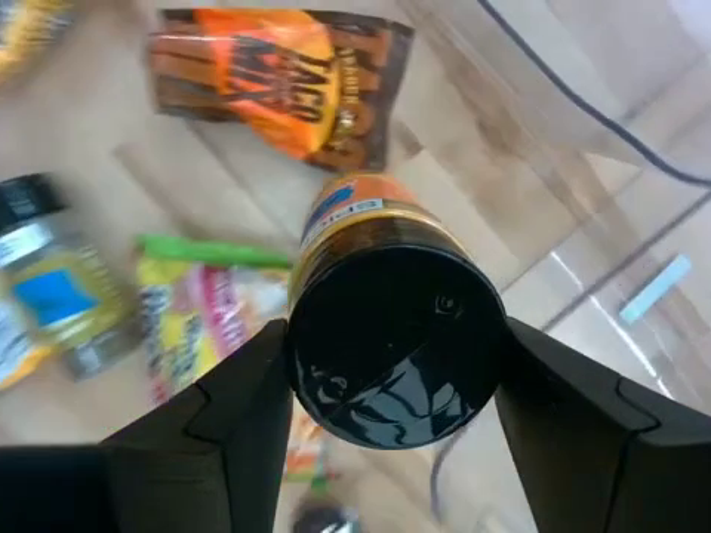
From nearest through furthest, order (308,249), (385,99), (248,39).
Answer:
(308,249) < (248,39) < (385,99)

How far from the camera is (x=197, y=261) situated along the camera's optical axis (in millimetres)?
240

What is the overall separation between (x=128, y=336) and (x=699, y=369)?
315 millimetres

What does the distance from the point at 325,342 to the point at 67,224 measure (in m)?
0.22

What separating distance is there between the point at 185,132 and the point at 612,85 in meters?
0.22

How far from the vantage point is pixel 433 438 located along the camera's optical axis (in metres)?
0.10

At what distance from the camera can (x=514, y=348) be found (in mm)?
96

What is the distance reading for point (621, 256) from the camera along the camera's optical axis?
10.05 inches

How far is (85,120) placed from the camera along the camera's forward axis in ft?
0.86

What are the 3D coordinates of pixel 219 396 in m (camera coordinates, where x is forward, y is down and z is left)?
(0.070, 0.019, 0.020)

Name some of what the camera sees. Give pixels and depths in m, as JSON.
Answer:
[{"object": "small bottle", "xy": [366, 215], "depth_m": 0.113}, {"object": "black cap", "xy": [396, 348], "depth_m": 0.094}]

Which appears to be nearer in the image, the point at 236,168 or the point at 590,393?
the point at 590,393

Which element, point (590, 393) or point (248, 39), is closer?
point (590, 393)

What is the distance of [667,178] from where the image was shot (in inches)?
9.67

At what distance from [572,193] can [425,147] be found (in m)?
0.08

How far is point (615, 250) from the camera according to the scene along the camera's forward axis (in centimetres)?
25.5

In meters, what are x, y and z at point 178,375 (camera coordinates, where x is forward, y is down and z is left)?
(0.233, 0.053, 0.086)

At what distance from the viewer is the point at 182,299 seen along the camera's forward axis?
234mm
